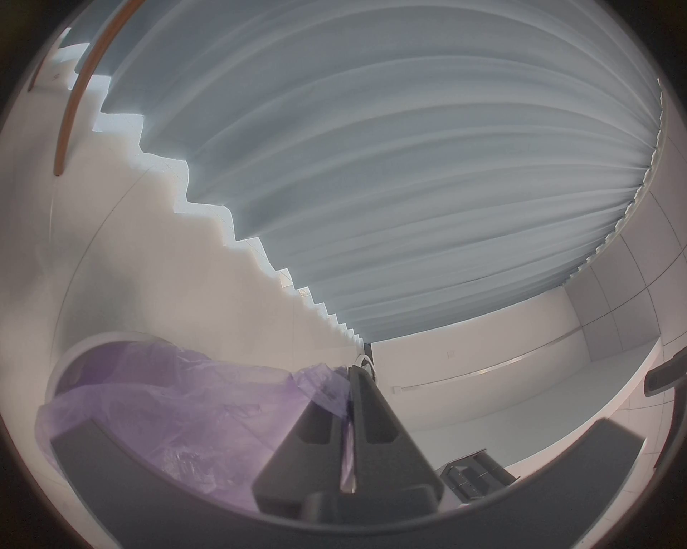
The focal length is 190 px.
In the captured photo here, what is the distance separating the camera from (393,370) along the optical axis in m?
1.799

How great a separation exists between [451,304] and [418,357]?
32.18 inches

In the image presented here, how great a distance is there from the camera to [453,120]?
337 millimetres

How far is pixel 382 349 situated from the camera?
1.906 m

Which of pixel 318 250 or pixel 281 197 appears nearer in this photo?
pixel 281 197

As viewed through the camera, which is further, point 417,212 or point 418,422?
point 418,422

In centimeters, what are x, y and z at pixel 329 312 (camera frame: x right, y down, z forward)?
(-9.2, 24.8, 120.1)

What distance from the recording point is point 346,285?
3.061 ft

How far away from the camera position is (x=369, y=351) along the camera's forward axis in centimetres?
195.7

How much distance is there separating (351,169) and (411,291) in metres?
0.782

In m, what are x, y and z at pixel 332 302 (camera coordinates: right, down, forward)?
(-0.059, 0.157, 1.068)

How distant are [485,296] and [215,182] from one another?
1694mm

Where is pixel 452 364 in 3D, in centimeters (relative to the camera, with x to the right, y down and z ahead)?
(112.5, 91.9, 161.8)

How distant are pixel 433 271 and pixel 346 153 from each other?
0.701 m

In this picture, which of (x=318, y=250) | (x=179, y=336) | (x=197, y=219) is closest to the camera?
(x=179, y=336)

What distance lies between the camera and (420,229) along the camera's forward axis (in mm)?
590

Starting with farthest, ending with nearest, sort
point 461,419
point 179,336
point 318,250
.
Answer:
point 461,419, point 318,250, point 179,336

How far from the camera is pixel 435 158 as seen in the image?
1.334 ft

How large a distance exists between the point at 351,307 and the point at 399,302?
0.300 m

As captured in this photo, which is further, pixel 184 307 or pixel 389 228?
pixel 389 228

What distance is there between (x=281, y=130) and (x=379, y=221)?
1.315ft

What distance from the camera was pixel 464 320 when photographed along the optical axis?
1.604 meters

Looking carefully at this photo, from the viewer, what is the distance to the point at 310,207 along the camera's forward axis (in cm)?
50.9
